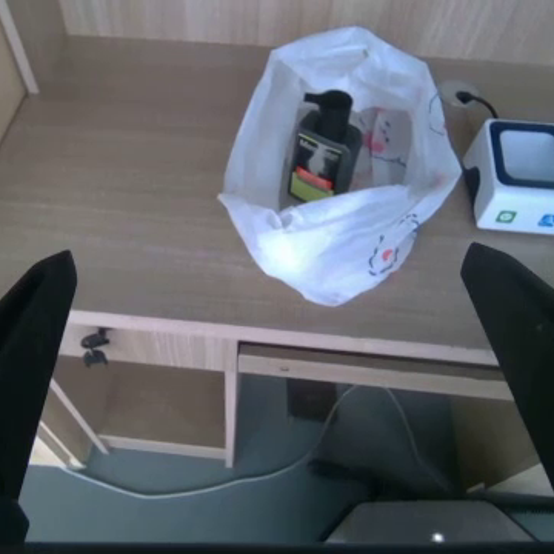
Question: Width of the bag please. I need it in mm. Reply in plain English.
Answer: The bag: about 220 millimeters.

